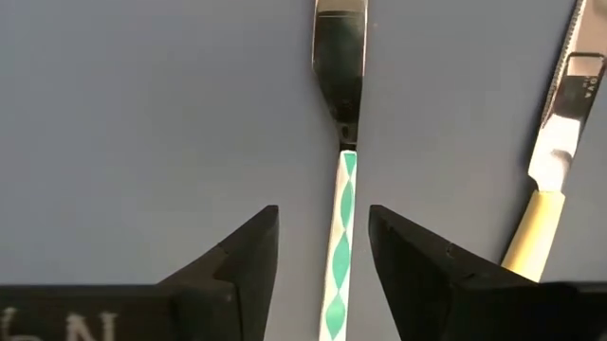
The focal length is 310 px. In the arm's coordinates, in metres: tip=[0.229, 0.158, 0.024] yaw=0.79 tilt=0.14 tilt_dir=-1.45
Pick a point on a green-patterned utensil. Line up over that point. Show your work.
Green-patterned utensil: pixel (339, 241)
Going straight down, the gripper lands at: (331, 184)
Error right in the image ≈ 0.004 m
Error up in the image ≈ -0.027 m
Image right, in the arm's axes = (cos(yaw), sin(yaw)) = (cos(0.79), sin(0.79)) = (0.704, 0.710)
Image up, in the arm's axes = (-sin(yaw), cos(yaw)) = (-0.710, 0.704)
Move = error right × image right + error up × image up = 0.004 × (0.704, 0.710) + (-0.027) × (-0.710, 0.704) = (0.022, -0.016) m
New position = tip + move = (0.229, 0.158) + (0.022, -0.016) = (0.251, 0.142) m
Length of the move = √(0.022² + (-0.016)²) = 0.027 m
Lined up to begin with (within 0.02 m)? 0.027 ≥ 0.02, so no
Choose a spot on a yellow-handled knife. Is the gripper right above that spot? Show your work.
Yellow-handled knife: pixel (545, 205)
Going straight down, the gripper lands at: (331, 184)
Error right in the image ≈ 0.090 m
Error up in the image ≈ -0.005 m
Image right, in the arm's axes = (cos(yaw), sin(yaw)) = (cos(0.79), sin(0.79)) = (0.704, 0.710)
Image up, in the arm's axes = (-sin(yaw), cos(yaw)) = (-0.710, 0.704)
Move = error right × image right + error up × image up = 0.090 × (0.704, 0.710) + (-0.005) × (-0.710, 0.704) = (0.067, 0.060) m
New position = tip + move = (0.229, 0.158) + (0.067, 0.060) = (0.296, 0.218) m
Length of the move = √(0.067² + 0.060²) = 0.090 m
Lined up (within 0.02 m)? 0.090 ≥ 0.02, so no
